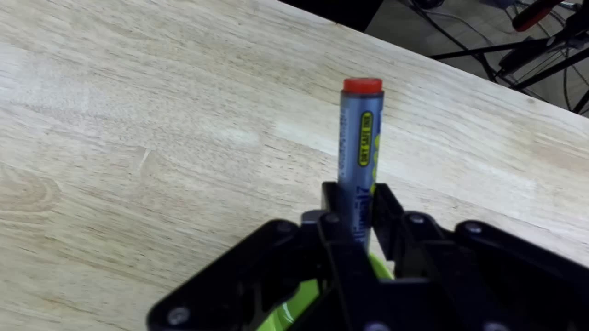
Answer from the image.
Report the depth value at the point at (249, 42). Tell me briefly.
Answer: Estimated at 13.3 inches.
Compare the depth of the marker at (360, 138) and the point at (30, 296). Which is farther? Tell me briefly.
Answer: The point at (30, 296), I'd say.
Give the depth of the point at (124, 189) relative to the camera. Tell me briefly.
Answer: Around 11.8 inches.
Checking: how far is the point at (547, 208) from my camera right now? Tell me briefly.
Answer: It's 14.0 inches away.
